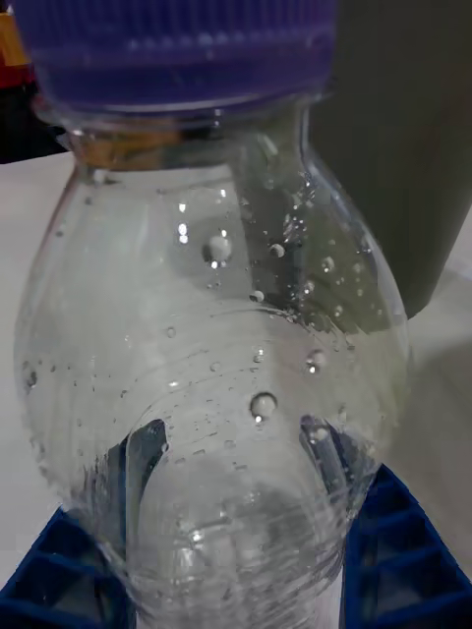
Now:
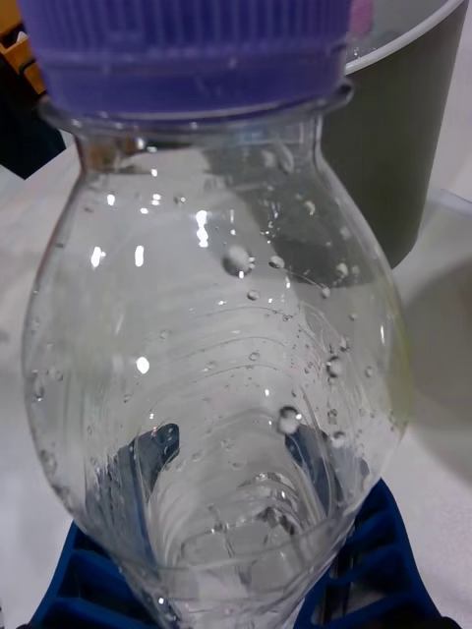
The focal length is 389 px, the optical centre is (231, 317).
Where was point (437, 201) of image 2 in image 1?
[455, 272]
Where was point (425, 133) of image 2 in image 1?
out of view
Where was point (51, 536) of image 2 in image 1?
out of view
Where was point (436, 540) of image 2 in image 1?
out of view
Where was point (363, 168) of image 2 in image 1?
[414, 112]
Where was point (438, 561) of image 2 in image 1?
out of view
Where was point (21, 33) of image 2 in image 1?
hidden
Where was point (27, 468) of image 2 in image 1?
out of view
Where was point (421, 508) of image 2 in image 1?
out of view
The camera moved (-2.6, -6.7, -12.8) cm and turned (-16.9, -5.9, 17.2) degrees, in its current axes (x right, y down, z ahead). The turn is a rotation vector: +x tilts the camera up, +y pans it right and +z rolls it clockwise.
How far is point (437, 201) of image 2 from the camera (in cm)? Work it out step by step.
Same point in image 1: (455, 272)
Lens distortion: small
Without the rotation = (455, 272) rotated by (16.9, 5.9, -17.2) degrees = (495, 55)
Disparity in y = 55 - 201 = -146 px
Pixels from centre = 55 - 317 = -262 px
Depth = (focal length * move down - pixels from centre * move ahead) / disparity = (389 * (-6.7) - (-262) * (-12.8)) / (-146) = (-2606.3 - 3353.6) / (-146) = -5959.9 / (-146) = 40.8 cm
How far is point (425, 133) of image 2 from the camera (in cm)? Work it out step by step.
Same point in image 1: out of view, so can't triangulate
Estimated depth ≈ 26.6 cm
